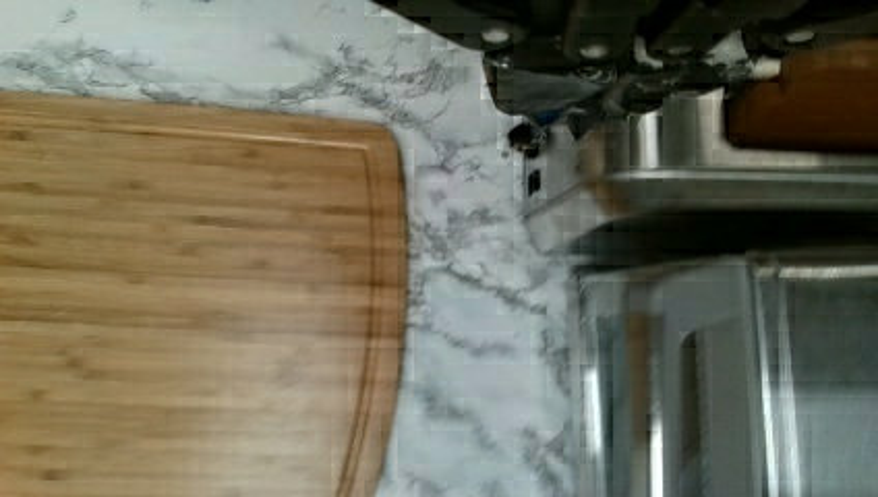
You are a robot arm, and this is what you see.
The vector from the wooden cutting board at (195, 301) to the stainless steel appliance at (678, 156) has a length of 33 cm.
